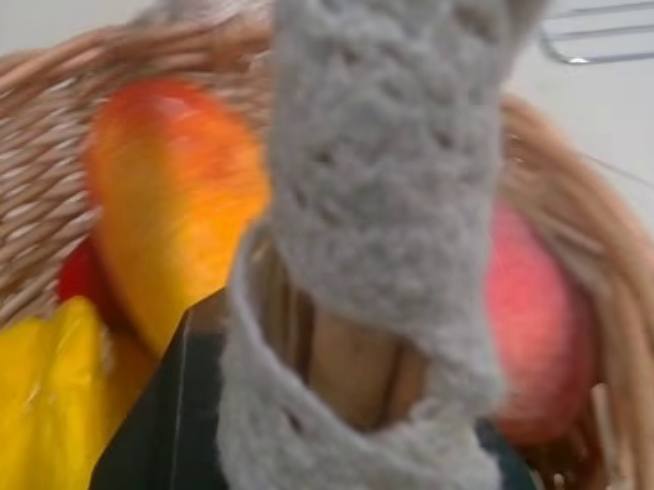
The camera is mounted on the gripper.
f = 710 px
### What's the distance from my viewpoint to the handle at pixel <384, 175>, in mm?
54 mm

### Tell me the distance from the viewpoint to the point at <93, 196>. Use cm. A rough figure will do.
19 cm

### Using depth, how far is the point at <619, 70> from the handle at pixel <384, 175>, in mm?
358 mm

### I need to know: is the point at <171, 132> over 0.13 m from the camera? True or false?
true

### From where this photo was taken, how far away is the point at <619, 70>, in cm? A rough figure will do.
37 cm

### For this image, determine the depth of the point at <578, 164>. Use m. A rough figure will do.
0.18 m

